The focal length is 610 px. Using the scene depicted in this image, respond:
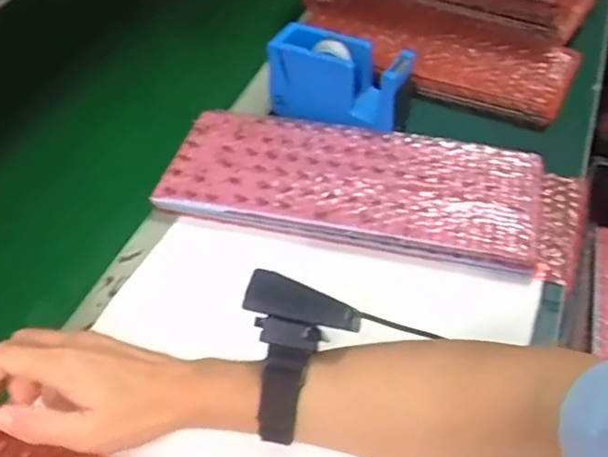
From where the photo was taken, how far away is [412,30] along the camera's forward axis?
653mm

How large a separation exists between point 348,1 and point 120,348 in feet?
1.64

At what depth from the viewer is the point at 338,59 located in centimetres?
54.1

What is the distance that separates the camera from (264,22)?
57.09 inches

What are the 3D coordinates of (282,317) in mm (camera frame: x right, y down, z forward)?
(-13, 53, 365)

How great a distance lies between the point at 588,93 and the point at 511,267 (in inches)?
9.25

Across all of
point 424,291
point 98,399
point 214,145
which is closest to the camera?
point 98,399

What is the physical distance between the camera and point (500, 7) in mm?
639

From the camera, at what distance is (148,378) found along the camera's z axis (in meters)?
0.36

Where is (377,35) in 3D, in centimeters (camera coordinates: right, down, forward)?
(8.1, -21.2, 67.3)

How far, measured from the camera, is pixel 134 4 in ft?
3.64

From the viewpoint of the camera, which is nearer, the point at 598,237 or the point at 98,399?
the point at 98,399

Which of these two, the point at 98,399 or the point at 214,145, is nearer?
the point at 98,399

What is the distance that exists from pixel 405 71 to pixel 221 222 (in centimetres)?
20.7

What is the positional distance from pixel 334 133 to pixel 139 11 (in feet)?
2.36

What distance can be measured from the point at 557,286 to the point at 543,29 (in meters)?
0.30

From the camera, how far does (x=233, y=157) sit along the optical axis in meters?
0.54

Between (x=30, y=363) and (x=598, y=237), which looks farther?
(x=598, y=237)

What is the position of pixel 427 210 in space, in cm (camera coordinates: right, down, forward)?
(9.8, -1.5, 48.5)

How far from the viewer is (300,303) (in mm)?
365

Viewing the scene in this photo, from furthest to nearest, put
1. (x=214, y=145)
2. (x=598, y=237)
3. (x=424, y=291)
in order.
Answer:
(x=598, y=237)
(x=214, y=145)
(x=424, y=291)

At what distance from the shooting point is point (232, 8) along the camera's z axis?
151.4 cm

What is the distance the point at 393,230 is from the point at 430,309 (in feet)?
0.28
